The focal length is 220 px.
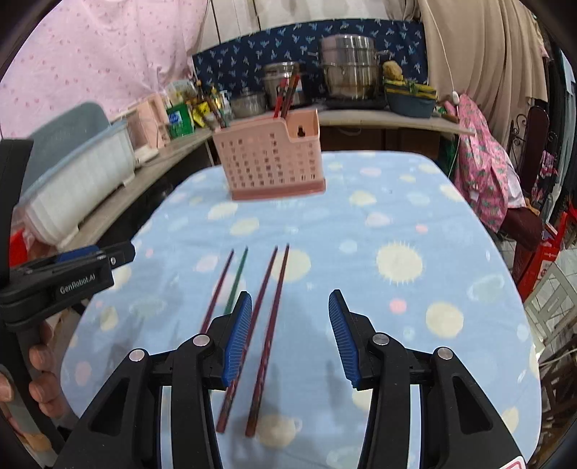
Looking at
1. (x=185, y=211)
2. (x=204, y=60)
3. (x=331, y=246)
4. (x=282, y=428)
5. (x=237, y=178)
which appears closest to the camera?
(x=282, y=428)

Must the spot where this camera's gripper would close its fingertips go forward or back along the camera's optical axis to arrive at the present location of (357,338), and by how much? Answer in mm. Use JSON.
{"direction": "back", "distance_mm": 51}

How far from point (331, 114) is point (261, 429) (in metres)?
0.97

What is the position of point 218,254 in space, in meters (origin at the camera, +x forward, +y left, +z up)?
(0.320, 0.106, -0.017)

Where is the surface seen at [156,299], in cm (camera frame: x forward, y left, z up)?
(27.2, 19.1, -8.2)

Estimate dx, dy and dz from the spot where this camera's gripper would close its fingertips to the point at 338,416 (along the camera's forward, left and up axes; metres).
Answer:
(0.015, -0.040, -0.111)

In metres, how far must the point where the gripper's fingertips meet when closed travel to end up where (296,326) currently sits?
0.10

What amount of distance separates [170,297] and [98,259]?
0.19 metres

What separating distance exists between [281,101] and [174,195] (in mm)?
357

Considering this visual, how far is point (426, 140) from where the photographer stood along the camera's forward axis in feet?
2.49

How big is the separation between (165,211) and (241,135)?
26.7 centimetres

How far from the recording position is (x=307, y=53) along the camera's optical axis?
93.0 centimetres

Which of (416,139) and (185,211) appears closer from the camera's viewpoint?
(185,211)

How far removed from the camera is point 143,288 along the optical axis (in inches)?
11.49

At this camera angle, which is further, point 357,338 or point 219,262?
point 219,262

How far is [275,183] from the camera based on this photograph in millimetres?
394

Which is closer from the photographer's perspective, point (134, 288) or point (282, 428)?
point (282, 428)

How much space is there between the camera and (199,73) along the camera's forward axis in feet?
3.54

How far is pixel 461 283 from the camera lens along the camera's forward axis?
208mm

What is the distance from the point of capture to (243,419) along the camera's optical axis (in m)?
0.15

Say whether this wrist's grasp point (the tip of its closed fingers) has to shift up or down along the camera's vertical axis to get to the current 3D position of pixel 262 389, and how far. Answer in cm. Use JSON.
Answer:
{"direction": "down", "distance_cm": 9.8}

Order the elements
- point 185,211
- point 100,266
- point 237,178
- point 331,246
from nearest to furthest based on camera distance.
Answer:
point 100,266 < point 331,246 < point 237,178 < point 185,211

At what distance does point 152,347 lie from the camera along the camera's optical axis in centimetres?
21.5

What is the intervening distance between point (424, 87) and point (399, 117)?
196 mm

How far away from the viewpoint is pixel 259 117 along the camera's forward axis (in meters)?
0.97

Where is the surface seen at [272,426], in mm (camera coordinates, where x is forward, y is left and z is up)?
(145, 15, -159)

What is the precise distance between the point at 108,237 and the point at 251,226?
688 mm
